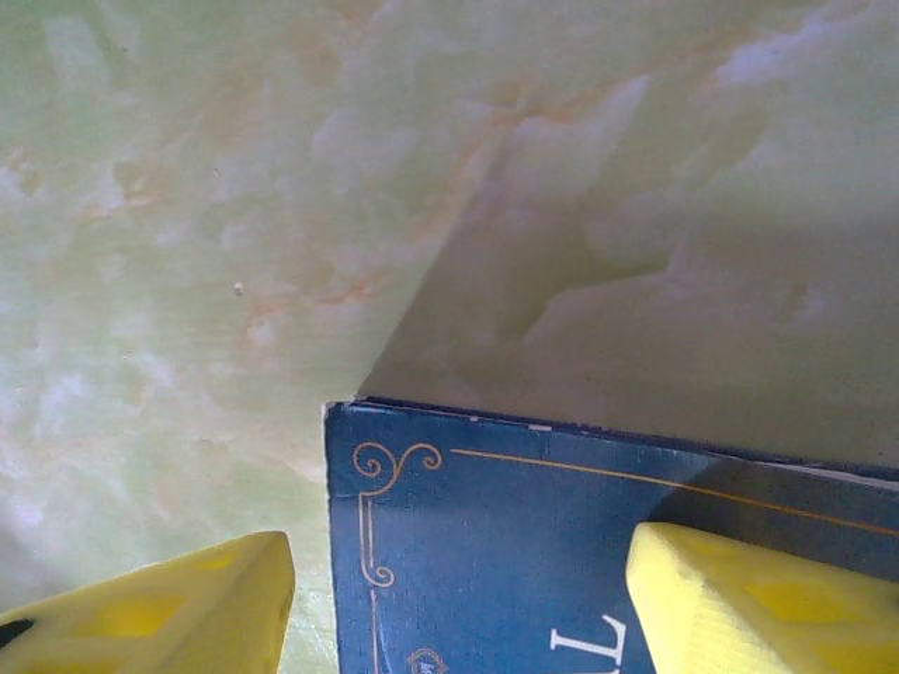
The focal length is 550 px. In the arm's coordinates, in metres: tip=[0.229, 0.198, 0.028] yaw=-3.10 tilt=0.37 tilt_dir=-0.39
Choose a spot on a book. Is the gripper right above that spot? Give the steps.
Book: pixel (482, 527)
Spot straight below the gripper: (480, 519)
Error right in the image ~ 0.000 m
Error up in the image ~ -0.002 m
Image right, in the arm's axes = (cos(yaw), sin(yaw)) = (cos(-3.10), sin(-3.10)) = (-0.999, -0.042)
Image up, in the arm's axes = (-sin(yaw), cos(yaw)) = (0.042, -0.999)
Move = error right * image right + error up * image up = 0.000 * (-0.999, -0.042) + (-0.002) * (0.042, -0.999) = (0.000, 0.002) m
Goal = tip + move = (0.229, 0.198) + (0.000, 0.002) = (0.229, 0.200) m
Distance to move = sqrt(0.000**2 + 0.002**2) = 0.002 m
Lined up (within 0.02 m)? 0.002 < 0.02, so yes
